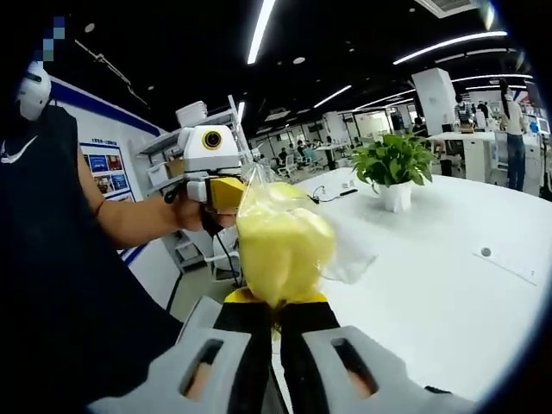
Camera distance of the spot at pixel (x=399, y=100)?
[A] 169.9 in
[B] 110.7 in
[A]
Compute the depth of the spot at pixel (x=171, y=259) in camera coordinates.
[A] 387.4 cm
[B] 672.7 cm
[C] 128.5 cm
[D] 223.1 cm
[D]
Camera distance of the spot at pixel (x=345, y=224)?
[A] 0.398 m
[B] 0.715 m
[B]
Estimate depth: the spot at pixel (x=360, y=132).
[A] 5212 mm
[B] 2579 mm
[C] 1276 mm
[A]
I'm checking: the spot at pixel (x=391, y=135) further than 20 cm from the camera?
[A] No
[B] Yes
[B]
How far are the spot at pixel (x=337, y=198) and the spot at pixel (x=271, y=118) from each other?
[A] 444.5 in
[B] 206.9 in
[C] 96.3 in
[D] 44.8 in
[B]
